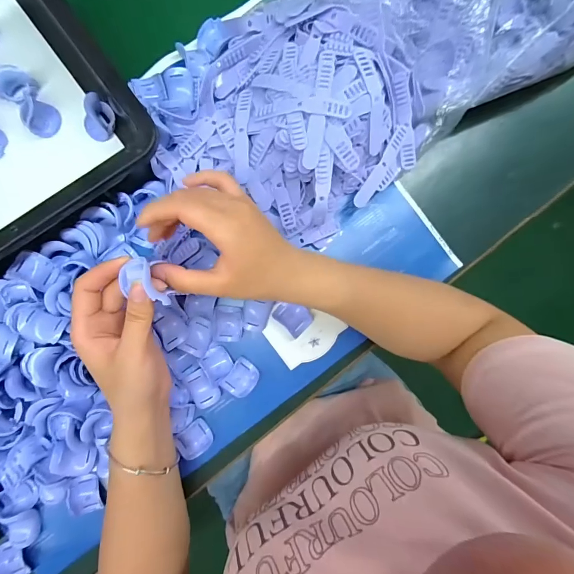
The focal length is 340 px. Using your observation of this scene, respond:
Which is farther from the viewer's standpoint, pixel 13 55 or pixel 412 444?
pixel 13 55

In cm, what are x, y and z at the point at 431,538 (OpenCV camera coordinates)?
(8.5, 15.1, 20.3)

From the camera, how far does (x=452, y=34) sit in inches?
14.93

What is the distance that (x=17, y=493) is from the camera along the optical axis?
0.306 meters

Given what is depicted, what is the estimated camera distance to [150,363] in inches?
9.55

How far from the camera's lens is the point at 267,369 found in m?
0.366

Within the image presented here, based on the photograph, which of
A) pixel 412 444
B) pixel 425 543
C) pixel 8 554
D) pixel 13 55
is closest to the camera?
pixel 425 543

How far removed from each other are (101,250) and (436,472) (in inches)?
13.34

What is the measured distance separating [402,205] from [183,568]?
435mm

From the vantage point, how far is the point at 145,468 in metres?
0.264

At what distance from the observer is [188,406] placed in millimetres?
338

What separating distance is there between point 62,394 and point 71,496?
0.104 metres

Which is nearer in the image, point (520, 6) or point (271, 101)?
point (271, 101)

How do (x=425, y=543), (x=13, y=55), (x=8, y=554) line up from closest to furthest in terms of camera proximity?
(x=425, y=543) → (x=8, y=554) → (x=13, y=55)

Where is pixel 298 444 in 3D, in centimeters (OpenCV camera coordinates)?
(1.2, 19.6, 41.0)

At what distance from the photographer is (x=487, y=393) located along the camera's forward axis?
10.84 inches

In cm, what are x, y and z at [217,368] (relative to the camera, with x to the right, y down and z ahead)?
(-7.4, 8.7, 34.5)

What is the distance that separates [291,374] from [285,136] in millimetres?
236

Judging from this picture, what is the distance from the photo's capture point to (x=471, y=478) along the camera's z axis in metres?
0.220

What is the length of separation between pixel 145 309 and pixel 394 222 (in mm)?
280

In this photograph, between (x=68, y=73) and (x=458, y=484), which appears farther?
(x=68, y=73)

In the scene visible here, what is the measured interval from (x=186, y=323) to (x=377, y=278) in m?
0.193

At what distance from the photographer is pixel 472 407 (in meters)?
0.294
